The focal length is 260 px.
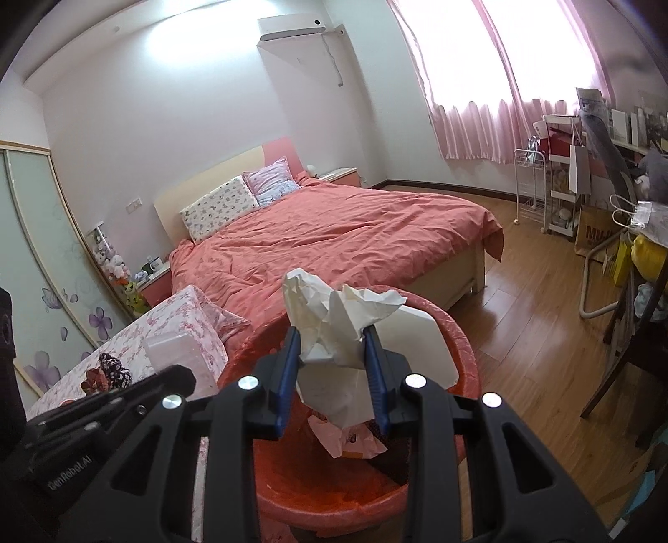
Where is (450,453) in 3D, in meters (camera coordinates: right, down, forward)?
(0.029, 0.045, 0.047)

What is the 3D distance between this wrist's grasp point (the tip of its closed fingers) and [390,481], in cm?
34.9

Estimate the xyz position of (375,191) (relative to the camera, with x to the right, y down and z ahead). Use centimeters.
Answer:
(27.7, -52.4, 157.1)

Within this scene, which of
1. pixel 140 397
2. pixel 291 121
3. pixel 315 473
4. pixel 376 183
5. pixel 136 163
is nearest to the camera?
pixel 140 397

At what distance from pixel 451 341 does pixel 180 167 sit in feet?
8.510

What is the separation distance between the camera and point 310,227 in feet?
4.462

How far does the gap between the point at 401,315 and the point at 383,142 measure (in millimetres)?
3204

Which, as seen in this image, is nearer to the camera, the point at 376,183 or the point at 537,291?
the point at 537,291

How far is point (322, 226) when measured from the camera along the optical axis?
4.326 feet

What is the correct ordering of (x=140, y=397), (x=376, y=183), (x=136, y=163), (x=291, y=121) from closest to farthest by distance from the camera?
1. (x=140, y=397)
2. (x=136, y=163)
3. (x=291, y=121)
4. (x=376, y=183)

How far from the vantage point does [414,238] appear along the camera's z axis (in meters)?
0.879

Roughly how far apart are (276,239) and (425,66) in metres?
2.130

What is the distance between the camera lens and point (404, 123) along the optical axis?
7.875ft

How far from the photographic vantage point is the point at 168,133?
1.811m

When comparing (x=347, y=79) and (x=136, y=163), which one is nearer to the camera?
(x=136, y=163)

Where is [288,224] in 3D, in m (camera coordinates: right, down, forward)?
(-0.270, -0.302, 1.552)

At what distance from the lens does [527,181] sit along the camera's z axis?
154.5 cm

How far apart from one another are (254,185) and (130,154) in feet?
4.413

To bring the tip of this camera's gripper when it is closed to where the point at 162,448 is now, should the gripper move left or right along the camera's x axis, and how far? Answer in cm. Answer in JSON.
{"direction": "left", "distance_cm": 4.5}

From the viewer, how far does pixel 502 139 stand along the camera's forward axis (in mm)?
1517

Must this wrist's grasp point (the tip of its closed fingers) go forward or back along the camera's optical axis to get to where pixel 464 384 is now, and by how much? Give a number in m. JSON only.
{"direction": "forward", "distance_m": 0.045}

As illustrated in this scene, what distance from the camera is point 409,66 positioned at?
185.7cm

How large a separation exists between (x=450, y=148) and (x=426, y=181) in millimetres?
588

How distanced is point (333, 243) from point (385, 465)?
0.887 meters

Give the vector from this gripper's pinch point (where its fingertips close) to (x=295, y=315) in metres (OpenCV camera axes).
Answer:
(-0.020, -0.014, 0.002)

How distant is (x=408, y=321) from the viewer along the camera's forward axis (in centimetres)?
13.6

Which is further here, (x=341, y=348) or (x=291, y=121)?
(x=291, y=121)
